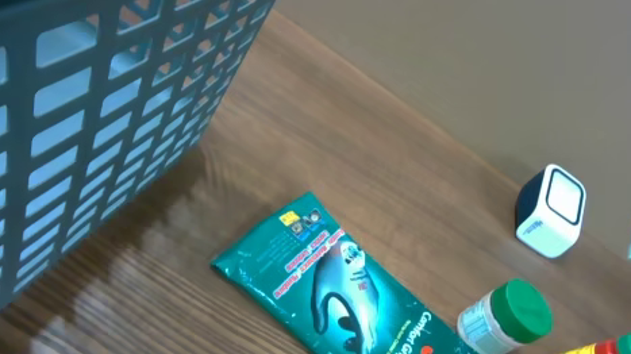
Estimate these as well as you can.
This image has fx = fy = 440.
Suppose a camera move to centre the bottle at x=507, y=320 is too large. Which side of centre will the bottle at x=507, y=320 end up on, right or left?
Answer:
left
Someone sees this photo reflected in a mirror. Which half, right or left, should they look at to find the grey grid?
Answer:
right
In a depth map where nearer surfaces are rendered brighter, which of the bottle at x=507, y=320 or the grey grid would appear darker?
Answer:
the bottle
A puck slides from the grey grid horizontally toward the right border of the image. Will it go over the image's central vertical line?
Answer:
yes
If the bottle at x=507, y=320 must end up exactly halfway across the photo, which way does it travel, right or left?
Answer:
left
To focus on the grey grid instead of the pack, should a photographer set the lens nearer or farther?
Answer:
nearer
